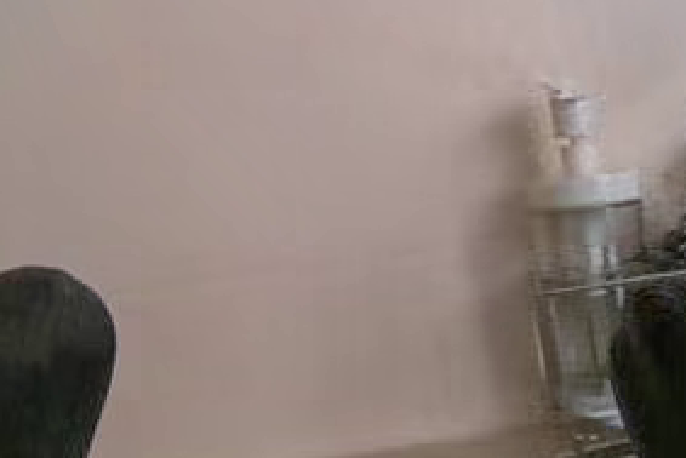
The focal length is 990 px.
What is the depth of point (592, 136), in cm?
49.7
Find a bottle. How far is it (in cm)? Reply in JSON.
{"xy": [582, 212], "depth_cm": 48.9}
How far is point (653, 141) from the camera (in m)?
0.532
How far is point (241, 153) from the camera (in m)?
0.553
